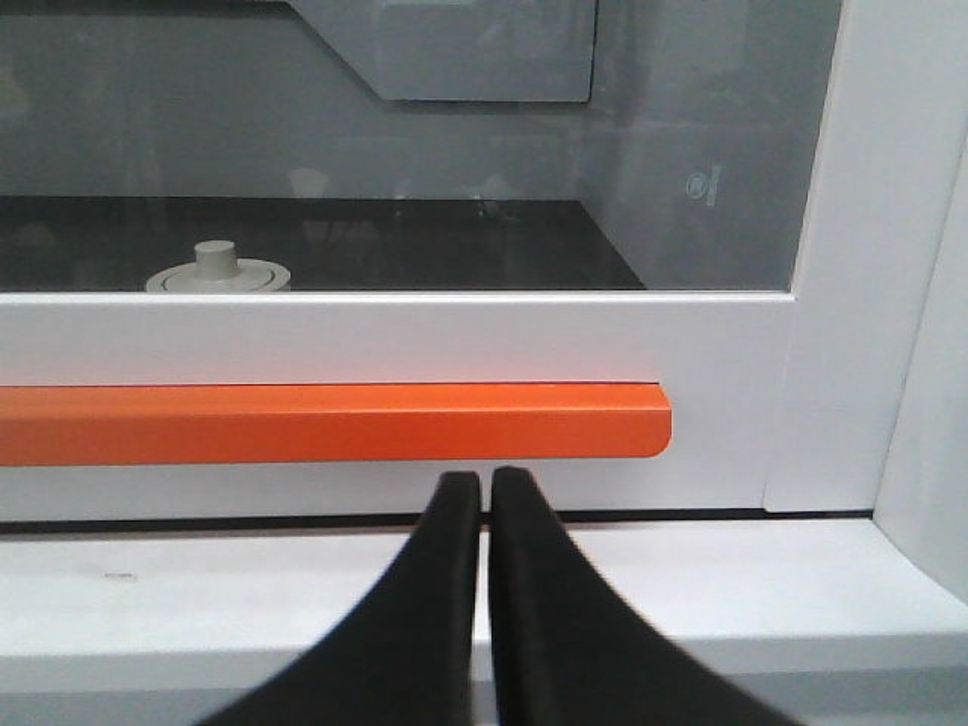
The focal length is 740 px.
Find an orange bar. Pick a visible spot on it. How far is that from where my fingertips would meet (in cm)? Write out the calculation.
Where the fingertips would meet: pixel (488, 527), depth ≈ 12.0 cm
Orange bar: pixel (99, 424), depth ≈ 29.0 cm
Forward = object depth - fingertip depth = 29.0 - 12.0 = 17.0 cm
Right of the fingertips ≈ -15.1 cm
Down from the fingertips ≈ 0.2 cm
Total distance = √(forward² + right² + down²) = √(17.0² + (-15.1)² + 0.2²) = 22.7 cm
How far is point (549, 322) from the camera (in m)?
0.31
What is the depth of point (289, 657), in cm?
27.5
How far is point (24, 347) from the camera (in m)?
0.29
